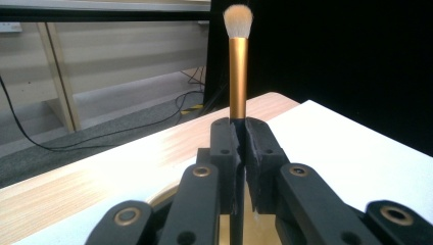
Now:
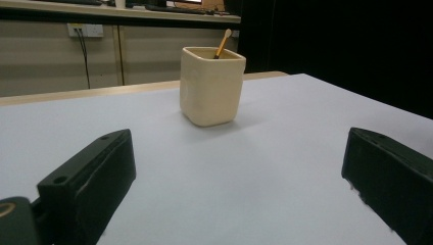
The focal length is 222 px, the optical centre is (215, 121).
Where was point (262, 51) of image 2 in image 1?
hidden
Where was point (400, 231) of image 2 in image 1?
on the gripper
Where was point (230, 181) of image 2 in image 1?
out of view
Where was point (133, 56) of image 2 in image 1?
[72, 54]
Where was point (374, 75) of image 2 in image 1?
[368, 79]
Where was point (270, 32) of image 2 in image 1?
hidden
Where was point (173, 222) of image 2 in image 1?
out of view
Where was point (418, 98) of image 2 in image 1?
[417, 108]
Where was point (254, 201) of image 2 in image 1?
out of view
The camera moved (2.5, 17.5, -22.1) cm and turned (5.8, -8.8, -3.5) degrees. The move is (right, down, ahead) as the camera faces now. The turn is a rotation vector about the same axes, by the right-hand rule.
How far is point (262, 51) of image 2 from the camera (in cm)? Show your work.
Match in image 1: hidden, so can't triangulate
Depth ≈ 152.8 cm
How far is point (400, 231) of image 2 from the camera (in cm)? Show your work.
Match in image 1: it moves with the camera, so can't triangulate
Depth ≈ 6.8 cm
